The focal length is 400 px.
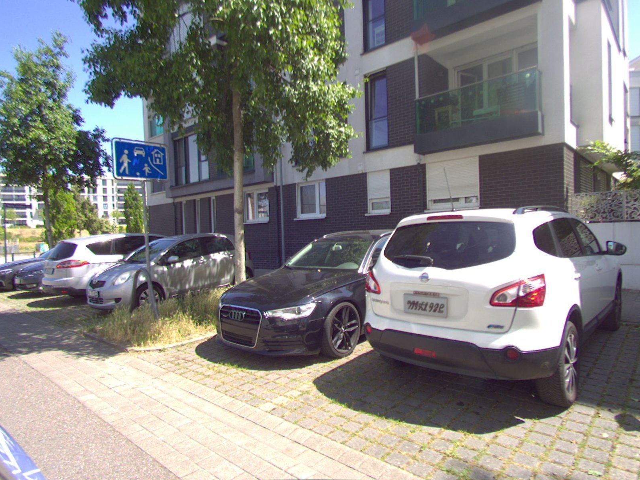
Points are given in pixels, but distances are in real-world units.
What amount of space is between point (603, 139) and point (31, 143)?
1792 centimetres

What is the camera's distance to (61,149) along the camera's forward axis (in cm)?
1482

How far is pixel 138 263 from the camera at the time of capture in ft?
26.7

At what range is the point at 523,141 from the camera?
29.7 ft

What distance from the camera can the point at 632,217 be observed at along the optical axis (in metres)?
8.11

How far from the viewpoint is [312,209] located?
13.8 meters

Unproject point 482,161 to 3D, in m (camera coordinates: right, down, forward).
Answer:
(3.94, -1.85, 9.71)

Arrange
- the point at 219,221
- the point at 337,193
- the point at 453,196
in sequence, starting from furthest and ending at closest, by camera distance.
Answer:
the point at 219,221 → the point at 337,193 → the point at 453,196

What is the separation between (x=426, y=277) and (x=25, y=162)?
17394 mm

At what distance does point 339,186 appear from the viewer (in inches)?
498

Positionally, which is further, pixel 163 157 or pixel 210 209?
pixel 210 209

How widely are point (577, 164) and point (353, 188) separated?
229 inches

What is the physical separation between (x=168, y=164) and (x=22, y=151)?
12.3 meters

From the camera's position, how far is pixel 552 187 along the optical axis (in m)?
8.77

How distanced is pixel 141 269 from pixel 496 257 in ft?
22.2

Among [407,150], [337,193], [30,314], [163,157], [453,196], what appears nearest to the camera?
[163,157]

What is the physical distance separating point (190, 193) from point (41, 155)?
5522 millimetres

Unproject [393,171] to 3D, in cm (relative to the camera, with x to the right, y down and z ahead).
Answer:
(210, -190, 1137)

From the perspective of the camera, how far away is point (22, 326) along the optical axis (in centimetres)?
755

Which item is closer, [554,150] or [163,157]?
[163,157]

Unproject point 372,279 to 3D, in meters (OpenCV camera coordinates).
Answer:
(0.50, 0.36, 3.81)

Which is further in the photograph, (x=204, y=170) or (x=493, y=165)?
(x=204, y=170)

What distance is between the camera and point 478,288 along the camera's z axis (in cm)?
300
